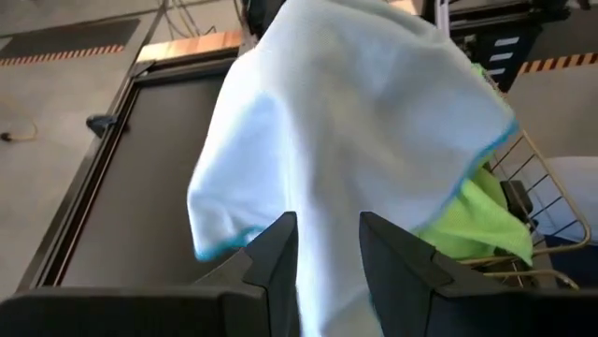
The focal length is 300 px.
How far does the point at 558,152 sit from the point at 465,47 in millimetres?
1097

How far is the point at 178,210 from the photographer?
0.55 m

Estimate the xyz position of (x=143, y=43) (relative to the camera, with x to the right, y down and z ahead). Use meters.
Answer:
(-1.393, -1.127, 2.639)

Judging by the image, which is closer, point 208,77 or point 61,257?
point 61,257

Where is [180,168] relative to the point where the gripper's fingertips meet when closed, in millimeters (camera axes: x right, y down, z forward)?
(-253, -27, 497)

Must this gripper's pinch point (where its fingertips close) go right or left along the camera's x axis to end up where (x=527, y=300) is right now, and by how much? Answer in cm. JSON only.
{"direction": "right", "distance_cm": 1.7}

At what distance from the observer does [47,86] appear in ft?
8.31

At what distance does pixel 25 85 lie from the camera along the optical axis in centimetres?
259.3

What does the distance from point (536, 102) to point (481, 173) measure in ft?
5.15

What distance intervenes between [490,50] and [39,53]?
373.4cm

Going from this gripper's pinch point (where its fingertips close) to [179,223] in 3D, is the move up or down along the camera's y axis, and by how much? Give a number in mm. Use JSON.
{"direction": "down", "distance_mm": 72}

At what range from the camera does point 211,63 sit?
30.33 inches

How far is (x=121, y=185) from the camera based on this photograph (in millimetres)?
611

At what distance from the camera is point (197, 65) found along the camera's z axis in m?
0.78

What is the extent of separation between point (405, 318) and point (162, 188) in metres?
0.59

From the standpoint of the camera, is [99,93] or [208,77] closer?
[208,77]

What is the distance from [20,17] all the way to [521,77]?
4818 mm

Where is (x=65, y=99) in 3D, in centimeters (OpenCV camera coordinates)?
(-188.1, -57.5, 238.7)

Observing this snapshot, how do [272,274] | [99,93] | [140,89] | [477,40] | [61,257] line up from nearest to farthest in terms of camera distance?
[272,274] < [61,257] < [477,40] < [140,89] < [99,93]

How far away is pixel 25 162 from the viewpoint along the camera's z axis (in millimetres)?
2063

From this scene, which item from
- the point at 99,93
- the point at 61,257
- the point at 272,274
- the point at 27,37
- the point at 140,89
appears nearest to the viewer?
the point at 272,274

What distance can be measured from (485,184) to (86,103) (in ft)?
9.04

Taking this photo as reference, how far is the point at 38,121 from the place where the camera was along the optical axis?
2.29m

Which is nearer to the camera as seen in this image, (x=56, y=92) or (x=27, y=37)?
(x=56, y=92)

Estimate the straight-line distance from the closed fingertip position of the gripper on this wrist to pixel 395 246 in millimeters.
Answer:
35

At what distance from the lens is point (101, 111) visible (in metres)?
2.23

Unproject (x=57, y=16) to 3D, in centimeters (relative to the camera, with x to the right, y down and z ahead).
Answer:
(-263.6, -167.5, 323.4)
